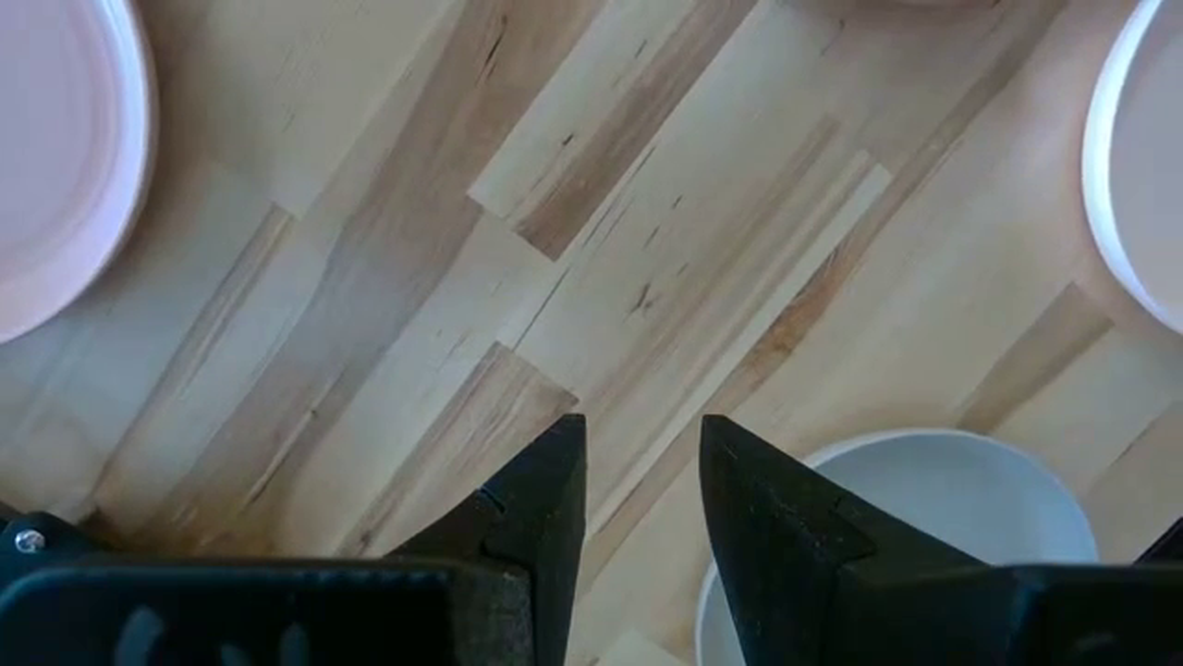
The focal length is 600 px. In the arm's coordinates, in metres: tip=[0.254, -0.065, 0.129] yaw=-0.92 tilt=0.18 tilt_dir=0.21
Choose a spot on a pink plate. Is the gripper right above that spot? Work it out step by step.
Pink plate: pixel (76, 65)
Spot straight below the gripper: (594, 321)
Gap right in the picture: about -0.188 m
Gap up in the picture: about 0.097 m
Picture right, in the arm's axes = (cos(yaw), sin(yaw)) = (cos(-0.92), sin(-0.92)) = (0.606, -0.796)
Picture up, in the arm's axes = (-sin(yaw), cos(yaw)) = (0.796, 0.606)
Move = gap right * picture right + gap up * picture up = -0.188 * (0.606, -0.796) + 0.097 * (0.796, 0.606) = (-0.037, 0.208) m
Goal = tip + move = (0.254, -0.065) + (-0.037, 0.208) = (0.217, 0.143) m
Distance to move = sqrt((-0.037)^2 + 0.208^2) = 0.211 m
Lined up (within 0.02 m)? 0.211 >= 0.02, so no
